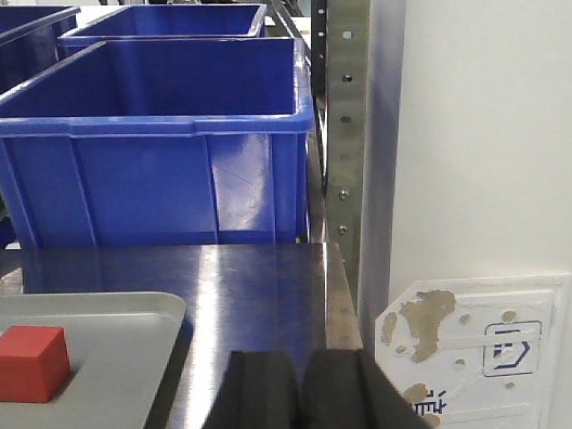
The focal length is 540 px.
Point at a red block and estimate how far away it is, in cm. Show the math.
Pixel: (25, 363)
Endpoints: (26, 326), (26, 401)
Size in the image = 401 - 326 = 75 px
Physical size: about 4.8 cm
Depth = focal length * physical size / size in the image = 540 * 4.8 / 75 = 34.6 cm
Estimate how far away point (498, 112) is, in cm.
75.3
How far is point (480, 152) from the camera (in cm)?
77.4
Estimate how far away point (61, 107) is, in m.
0.712
